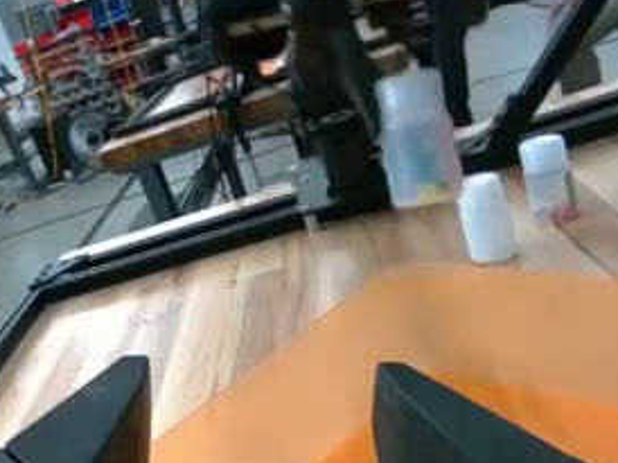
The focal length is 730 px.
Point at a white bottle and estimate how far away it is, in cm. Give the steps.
Pixel: (418, 134)
Endpoints: (382, 144), (452, 130)
Size in the image = √((452 − 382)² + (144 − 130)²) = 71 px
Physical size ≈ 3.7 cm
Distance from the camera = focal length × physical size ÷ size in the image = 730 × 3.7 ÷ 71 = 38.0 cm
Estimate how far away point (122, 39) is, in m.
4.559
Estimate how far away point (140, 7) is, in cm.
445.3
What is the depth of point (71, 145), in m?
4.915
